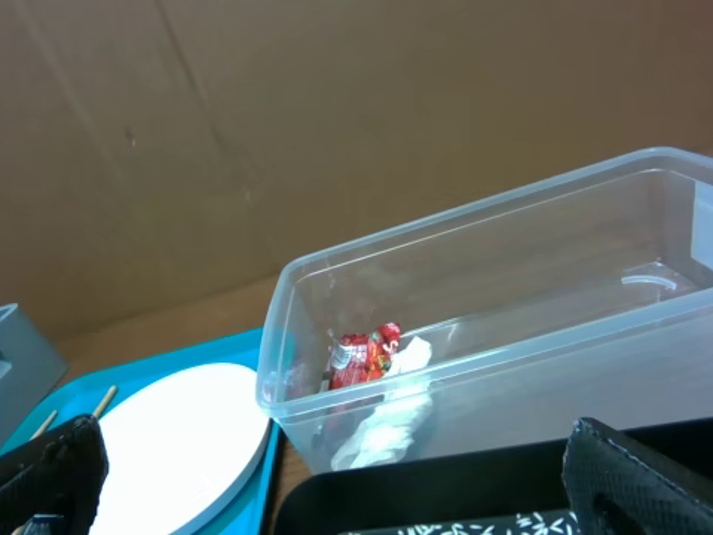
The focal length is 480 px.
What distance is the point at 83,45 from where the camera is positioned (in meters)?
0.52

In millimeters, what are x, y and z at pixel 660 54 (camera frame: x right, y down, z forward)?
(335, -236, 543)

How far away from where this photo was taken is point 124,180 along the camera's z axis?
593mm

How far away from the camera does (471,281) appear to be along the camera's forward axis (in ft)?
1.42

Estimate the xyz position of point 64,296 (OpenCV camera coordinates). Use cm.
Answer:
(-41.8, 4.2, 66.7)

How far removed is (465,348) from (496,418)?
13.5cm

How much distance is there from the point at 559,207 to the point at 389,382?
0.782 feet

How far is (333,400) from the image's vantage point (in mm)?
255

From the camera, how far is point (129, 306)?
675mm

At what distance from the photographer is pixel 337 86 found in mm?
551

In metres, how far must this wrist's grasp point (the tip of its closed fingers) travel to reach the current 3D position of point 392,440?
0.20

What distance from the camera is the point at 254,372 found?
430 mm

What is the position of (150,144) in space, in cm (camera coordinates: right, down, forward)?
(-25.1, -15.0, 57.4)

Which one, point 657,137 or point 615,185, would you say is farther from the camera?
point 657,137

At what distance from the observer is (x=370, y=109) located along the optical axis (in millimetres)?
562

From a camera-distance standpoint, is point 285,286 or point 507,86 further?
point 507,86

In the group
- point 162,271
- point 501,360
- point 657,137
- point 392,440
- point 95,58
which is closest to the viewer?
point 501,360

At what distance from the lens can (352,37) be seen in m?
0.53

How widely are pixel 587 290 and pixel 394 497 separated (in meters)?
0.25

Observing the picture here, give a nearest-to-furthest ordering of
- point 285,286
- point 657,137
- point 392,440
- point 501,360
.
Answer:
point 501,360, point 392,440, point 285,286, point 657,137

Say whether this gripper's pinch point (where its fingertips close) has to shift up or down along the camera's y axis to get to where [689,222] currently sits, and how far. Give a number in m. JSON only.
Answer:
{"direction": "up", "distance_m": 0.069}

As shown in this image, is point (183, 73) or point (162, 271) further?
point (162, 271)

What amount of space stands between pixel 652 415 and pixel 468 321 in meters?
0.17

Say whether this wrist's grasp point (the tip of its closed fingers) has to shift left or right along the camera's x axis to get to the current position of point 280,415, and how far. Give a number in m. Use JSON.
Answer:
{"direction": "left", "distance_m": 0.037}

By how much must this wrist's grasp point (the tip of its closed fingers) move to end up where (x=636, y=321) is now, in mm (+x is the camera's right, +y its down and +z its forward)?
(140, -8, 143)

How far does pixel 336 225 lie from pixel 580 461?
1.790 feet

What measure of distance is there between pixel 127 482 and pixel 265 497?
141 millimetres
